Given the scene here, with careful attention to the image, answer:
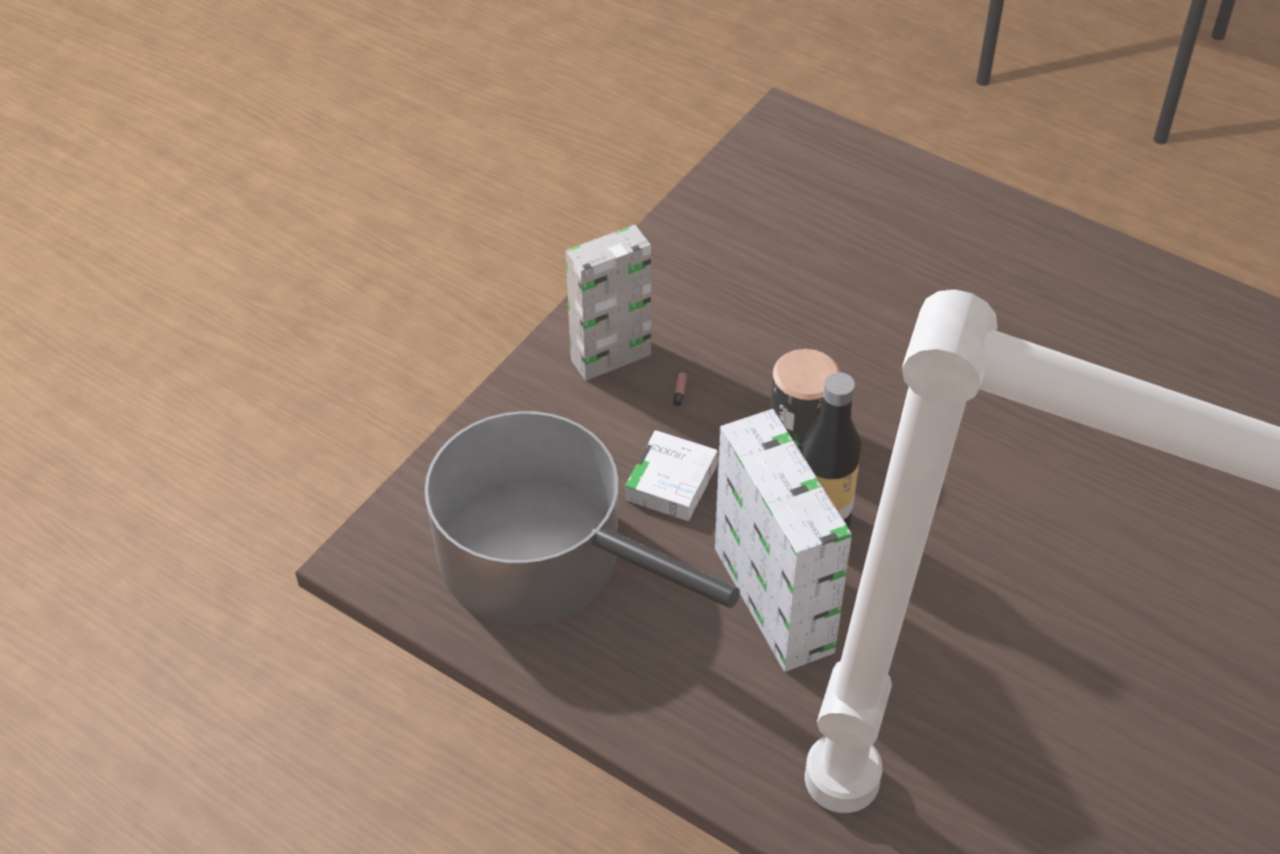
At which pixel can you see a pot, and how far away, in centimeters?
(536, 513), 196.6 centimeters

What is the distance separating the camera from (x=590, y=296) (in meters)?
1.997

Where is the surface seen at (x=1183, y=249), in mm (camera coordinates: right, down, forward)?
(1026, -335, 3379)

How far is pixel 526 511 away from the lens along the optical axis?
1968mm

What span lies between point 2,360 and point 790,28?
1748 mm

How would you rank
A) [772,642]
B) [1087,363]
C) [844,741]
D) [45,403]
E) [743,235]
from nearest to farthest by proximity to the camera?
[1087,363]
[844,741]
[772,642]
[743,235]
[45,403]

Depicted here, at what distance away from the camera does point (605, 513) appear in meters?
1.957

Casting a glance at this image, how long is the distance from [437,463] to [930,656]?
1.807ft

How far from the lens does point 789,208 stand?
2288mm

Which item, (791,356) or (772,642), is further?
(791,356)

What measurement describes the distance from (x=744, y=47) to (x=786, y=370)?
6.451ft

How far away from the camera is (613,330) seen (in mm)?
2058

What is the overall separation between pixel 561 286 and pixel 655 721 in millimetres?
1629

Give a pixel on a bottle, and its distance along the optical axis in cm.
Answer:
[835,444], 182.3 cm

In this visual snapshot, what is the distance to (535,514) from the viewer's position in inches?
77.38

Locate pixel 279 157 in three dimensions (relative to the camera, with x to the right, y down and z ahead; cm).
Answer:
(-71.7, -53.6, 356.0)

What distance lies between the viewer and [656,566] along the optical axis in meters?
1.770

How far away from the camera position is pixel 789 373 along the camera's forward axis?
1.956m

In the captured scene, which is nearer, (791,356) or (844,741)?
(844,741)
